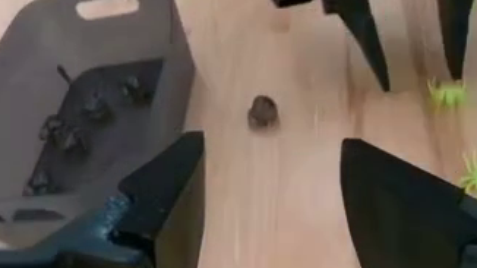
which way to nudge the arm for the dark grey plastic tray at (x=16, y=116), left or right
Tell me briefly.
That's left.
Would moving the gripper 10 cm in its pointing direction leave it still before the dark grey plastic tray at (x=16, y=116)? Write 1 for yes and 0 for no.
1
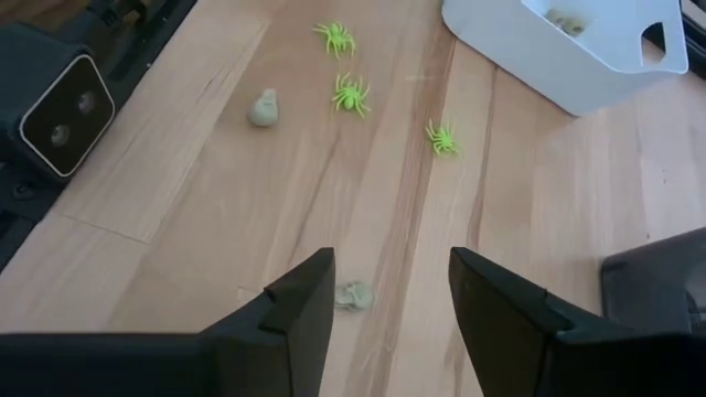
which way to nudge the arm for the tan skull at (x=353, y=294), left or right
Tell me briefly.
That's left.
Would moving the gripper 10 cm in its pointing direction leave it still before the tan skull at (x=353, y=294)? Write 1 for yes and 0 for no.
0
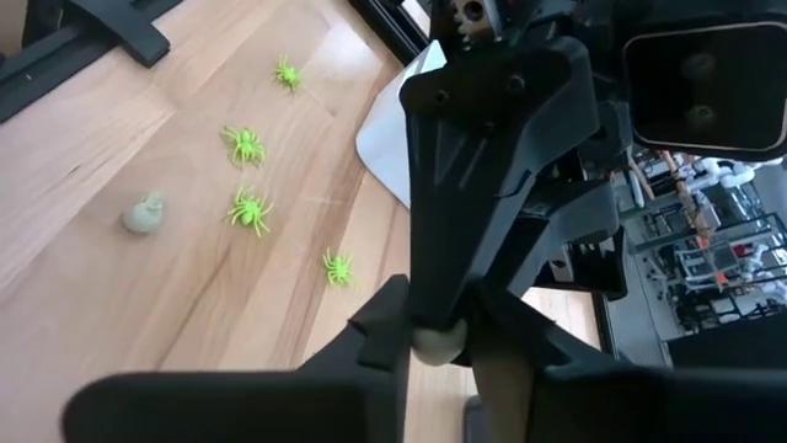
which way to nudge the arm for the tan skull at (x=145, y=215), left or right
Tell me briefly.
That's left.
Would moving the gripper 6 cm in its pointing direction leave it still before the tan skull at (x=145, y=215)? Write 1 for yes and 0 for no.
1
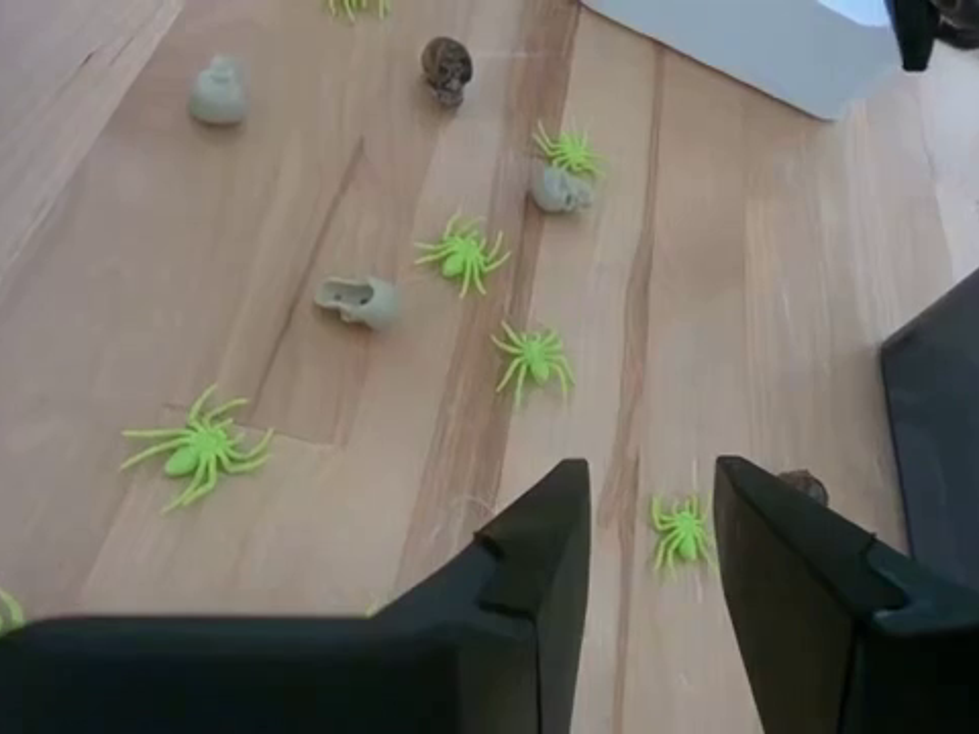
which way to nudge the arm for the green spider at (x=684, y=535), left or right
Tell me briefly.
That's right.
Would moving the gripper 4 cm in its pointing direction leave it still before the green spider at (x=684, y=535)? Write 1 for yes and 0 for no.
1
